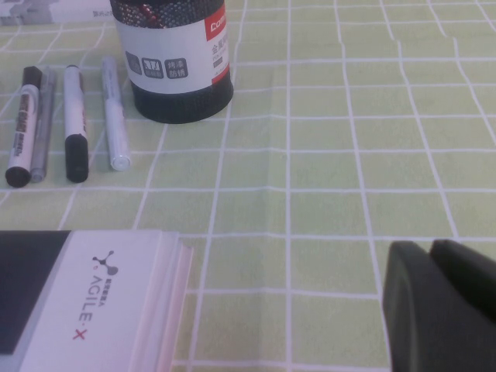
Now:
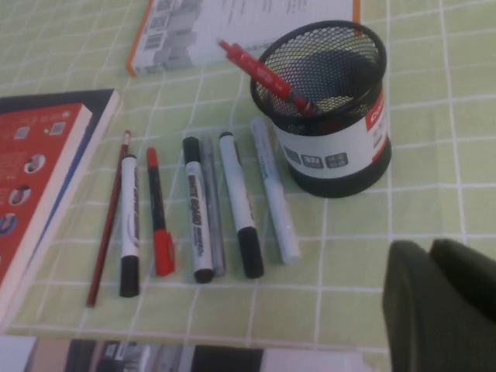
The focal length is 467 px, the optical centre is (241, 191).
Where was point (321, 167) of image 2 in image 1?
[161, 76]
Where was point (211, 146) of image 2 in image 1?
[55, 79]
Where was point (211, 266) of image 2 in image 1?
[28, 167]
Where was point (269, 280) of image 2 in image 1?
[93, 183]
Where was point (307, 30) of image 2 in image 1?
out of view
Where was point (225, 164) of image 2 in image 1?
[66, 88]
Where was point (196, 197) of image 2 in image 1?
[25, 110]
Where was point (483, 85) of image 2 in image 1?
[316, 54]
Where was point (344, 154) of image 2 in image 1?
[184, 61]
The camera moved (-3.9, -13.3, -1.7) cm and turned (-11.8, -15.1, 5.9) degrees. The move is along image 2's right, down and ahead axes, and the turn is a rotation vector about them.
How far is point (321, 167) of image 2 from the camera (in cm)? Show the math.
Same point in image 1: (161, 76)
Lens distortion: small
Corrected for the turn = (161, 76) rotated by (11.8, 15.1, -5.9) degrees = (267, -28)
Parallax in y = -28 - 167 = -195 px
Pixels from centre = -28 - 191 = -219 px
Depth = (focal length * move down - pixels from centre * move ahead) / parallax = (467 * (-13.3) - (-219) * (-1.7)) / (-195) = (-6211.1 - 372.3) / (-195) = -6583.4 / (-195) = 33.8 cm
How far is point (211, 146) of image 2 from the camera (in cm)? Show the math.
Same point in image 1: (55, 79)
Lens distortion: small
Corrected for the turn = (55, 79) rotated by (11.8, 15.1, -5.9) degrees = (164, -4)
Parallax in y = -4 - 146 = -150 px
Pixels from centre = -4 - 191 = -195 px
Depth = (focal length * move down - pixels from centre * move ahead) / parallax = (467 * (-13.3) - (-195) * (-1.7)) / (-150) = (-6211.1 - 331.5) / (-150) = -6542.6 / (-150) = 43.6 cm
